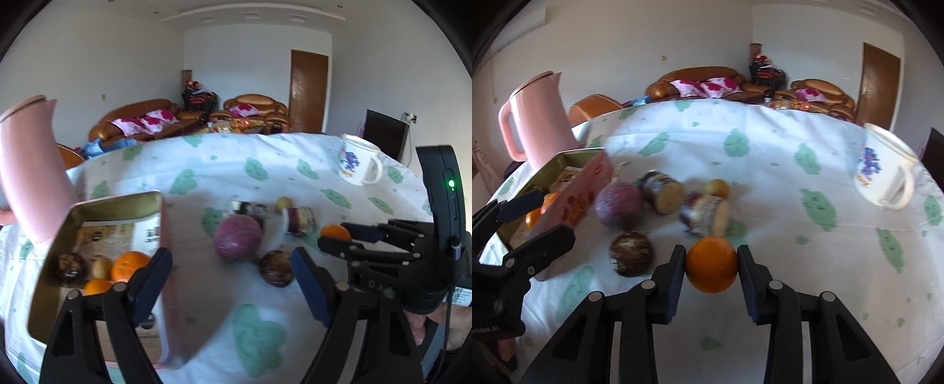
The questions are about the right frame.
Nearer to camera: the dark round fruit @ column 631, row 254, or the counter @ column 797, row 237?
The dark round fruit
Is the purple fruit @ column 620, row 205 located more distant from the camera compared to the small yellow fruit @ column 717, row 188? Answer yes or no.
No
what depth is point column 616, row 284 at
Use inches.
Approximately 5.1 inches
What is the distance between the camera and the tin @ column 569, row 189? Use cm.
Approximately 16.4 centimetres
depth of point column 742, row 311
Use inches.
Approximately 4.5 inches
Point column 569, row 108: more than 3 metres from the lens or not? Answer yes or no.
No
